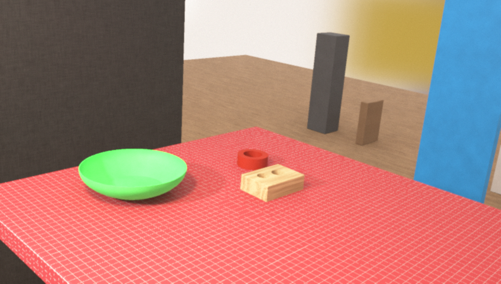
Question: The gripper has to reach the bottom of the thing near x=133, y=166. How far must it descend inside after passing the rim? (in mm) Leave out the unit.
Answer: 32

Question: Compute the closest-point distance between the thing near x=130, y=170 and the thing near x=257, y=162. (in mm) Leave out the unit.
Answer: 120

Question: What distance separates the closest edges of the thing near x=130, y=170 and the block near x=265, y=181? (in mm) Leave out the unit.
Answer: 82

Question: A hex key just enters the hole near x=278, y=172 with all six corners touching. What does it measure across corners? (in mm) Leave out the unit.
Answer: 20

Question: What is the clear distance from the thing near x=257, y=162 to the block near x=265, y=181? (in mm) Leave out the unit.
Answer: 40

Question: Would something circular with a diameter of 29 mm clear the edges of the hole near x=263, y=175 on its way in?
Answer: no

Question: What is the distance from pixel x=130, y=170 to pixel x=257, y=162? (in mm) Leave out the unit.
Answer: 203

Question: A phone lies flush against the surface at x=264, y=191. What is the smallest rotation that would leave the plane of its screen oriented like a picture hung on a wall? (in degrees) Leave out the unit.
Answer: 1

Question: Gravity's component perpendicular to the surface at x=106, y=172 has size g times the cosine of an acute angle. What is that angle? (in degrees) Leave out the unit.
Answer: 33

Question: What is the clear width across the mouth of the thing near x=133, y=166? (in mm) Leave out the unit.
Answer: 146

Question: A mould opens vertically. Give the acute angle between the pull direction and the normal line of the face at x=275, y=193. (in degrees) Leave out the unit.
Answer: 90

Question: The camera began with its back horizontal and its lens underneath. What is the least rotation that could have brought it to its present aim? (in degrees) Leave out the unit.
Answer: 72

